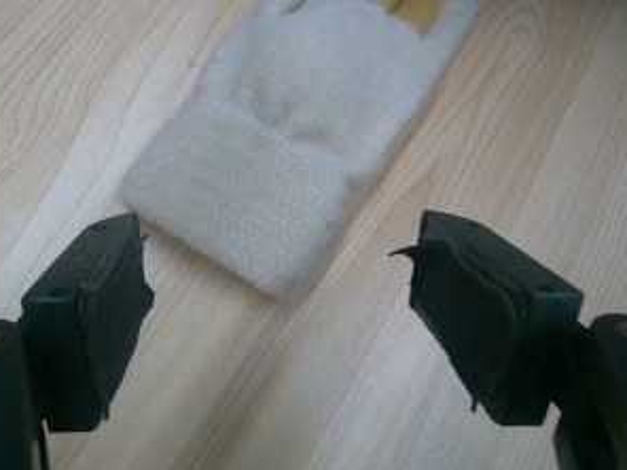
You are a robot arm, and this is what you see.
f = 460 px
From this photo, how wide is the cuff, in centimeters?
Answer:
7.5cm
What distance separates the cream glove from the camera, in centimeters?
Answer:
17.3cm
What's the camera's distance to the cuff, in centimeters?
Answer:
16.2cm
